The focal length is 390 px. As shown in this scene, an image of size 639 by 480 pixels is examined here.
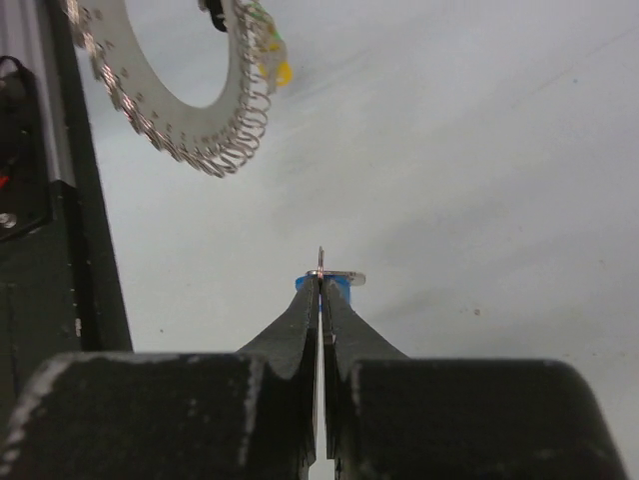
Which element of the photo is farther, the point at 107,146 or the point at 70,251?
the point at 107,146

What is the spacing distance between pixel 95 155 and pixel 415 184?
30.8 cm

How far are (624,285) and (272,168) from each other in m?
0.267

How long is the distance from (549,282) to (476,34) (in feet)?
0.724

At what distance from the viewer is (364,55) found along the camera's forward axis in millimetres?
350

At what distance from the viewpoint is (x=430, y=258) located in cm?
28.0

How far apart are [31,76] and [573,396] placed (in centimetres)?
54.8

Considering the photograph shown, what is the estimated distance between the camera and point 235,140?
0.202m

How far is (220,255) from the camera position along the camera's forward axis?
31.4cm

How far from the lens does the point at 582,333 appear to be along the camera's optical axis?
0.805ft

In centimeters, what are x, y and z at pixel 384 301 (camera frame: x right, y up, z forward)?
(4.3, -4.2, 27.7)

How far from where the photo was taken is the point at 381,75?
34.0 centimetres

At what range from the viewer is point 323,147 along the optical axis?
327mm

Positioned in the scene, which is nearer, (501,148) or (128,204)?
(501,148)

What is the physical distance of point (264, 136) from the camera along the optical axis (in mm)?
343

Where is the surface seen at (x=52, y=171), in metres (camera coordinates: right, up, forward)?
(-0.262, 0.068, 0.373)

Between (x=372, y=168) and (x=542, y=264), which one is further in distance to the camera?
(x=372, y=168)

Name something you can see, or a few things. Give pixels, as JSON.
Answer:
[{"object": "yellow-headed key", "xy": [285, 73]}, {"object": "keyring", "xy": [151, 84]}]
